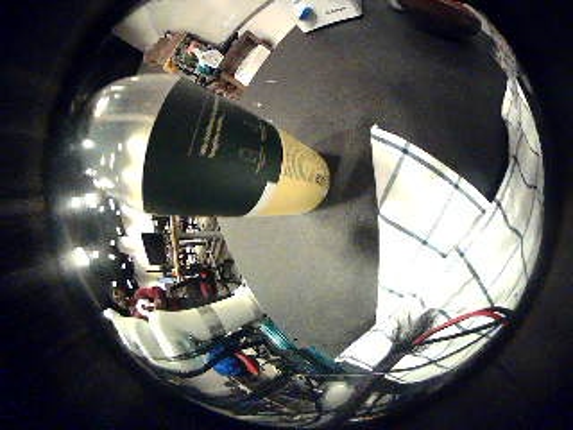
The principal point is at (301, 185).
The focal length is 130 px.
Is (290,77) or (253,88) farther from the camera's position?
(253,88)

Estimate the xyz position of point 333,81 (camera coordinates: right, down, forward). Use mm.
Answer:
(43, -151, 170)

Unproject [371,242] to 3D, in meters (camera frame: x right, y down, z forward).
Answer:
(0.066, 0.060, 0.117)

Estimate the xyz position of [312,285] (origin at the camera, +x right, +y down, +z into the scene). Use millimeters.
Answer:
(9, 133, 145)

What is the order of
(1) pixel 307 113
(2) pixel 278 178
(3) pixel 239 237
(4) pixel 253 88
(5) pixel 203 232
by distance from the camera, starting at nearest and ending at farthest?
(2) pixel 278 178 < (1) pixel 307 113 < (3) pixel 239 237 < (4) pixel 253 88 < (5) pixel 203 232

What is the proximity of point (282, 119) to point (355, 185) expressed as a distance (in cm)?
16.9

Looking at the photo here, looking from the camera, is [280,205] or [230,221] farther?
[230,221]

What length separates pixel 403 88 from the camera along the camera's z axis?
0.11m

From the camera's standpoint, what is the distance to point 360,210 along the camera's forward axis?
5.08 inches

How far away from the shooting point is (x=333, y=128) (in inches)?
6.31

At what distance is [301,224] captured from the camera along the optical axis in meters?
0.17

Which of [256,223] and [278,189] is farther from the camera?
[256,223]

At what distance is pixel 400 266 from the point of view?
0.286 ft

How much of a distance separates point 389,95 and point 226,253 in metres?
2.43

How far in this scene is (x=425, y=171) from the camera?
0.08 meters

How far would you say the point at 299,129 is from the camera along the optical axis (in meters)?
0.19

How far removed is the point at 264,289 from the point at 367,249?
7.83 inches

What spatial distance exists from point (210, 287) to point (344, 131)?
2689 mm

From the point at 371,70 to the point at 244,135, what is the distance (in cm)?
19.3

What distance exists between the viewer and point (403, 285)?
80 mm

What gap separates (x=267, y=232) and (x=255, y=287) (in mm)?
130

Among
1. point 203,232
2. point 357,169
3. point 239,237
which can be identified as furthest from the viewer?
point 203,232

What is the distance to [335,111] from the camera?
0.16 meters
